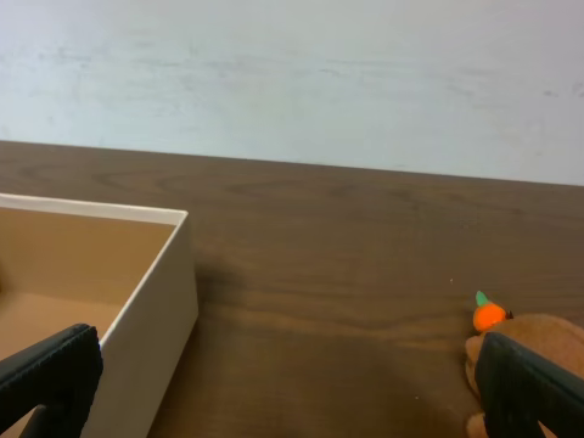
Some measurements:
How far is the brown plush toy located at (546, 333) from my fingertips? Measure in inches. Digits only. 8.9
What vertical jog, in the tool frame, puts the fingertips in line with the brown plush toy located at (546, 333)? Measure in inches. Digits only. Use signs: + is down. 3.8
